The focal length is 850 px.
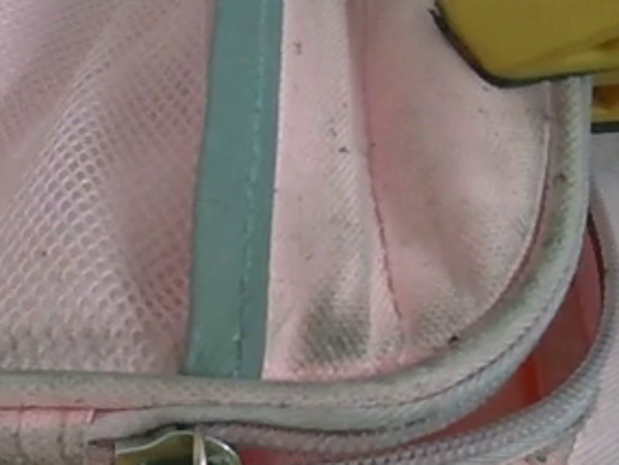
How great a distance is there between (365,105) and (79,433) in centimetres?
6.0

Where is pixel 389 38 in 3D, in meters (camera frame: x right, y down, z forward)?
(0.011, -0.028, 0.126)

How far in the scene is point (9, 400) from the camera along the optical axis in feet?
0.30

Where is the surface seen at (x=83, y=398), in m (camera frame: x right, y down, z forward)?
(-0.025, 0.018, 0.091)

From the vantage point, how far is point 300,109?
0.372 ft

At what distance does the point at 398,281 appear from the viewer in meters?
0.11

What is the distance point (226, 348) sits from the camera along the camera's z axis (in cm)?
9.5

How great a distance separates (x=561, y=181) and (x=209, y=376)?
2.01 inches

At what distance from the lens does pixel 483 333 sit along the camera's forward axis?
10.2cm

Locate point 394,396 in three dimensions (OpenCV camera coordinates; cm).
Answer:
(0.9, 1.8, 9.6)

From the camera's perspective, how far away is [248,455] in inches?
3.96

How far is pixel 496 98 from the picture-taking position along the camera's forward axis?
11.7cm

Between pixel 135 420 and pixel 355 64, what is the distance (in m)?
0.06

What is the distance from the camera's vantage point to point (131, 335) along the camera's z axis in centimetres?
9.9

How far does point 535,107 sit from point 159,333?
2.25 inches

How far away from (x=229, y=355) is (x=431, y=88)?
4.9 cm

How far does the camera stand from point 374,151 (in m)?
0.12
